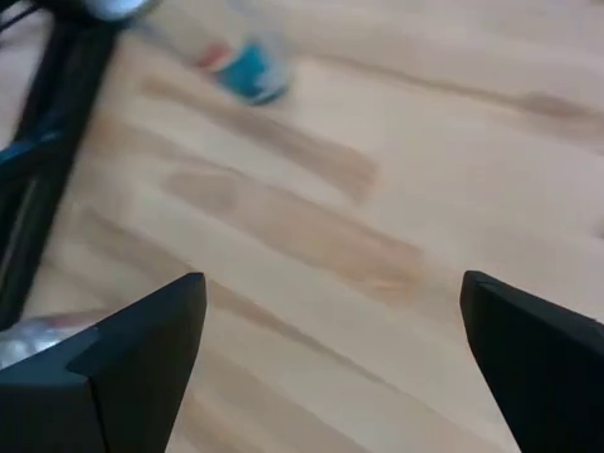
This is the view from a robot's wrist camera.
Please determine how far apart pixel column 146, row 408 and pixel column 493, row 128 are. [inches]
9.7
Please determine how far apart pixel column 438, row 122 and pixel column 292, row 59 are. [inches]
4.7
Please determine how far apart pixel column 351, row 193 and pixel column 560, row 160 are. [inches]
5.0
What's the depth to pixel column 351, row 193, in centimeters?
28.6
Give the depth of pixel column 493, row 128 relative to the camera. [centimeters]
25.1
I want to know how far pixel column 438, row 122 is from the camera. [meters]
0.264
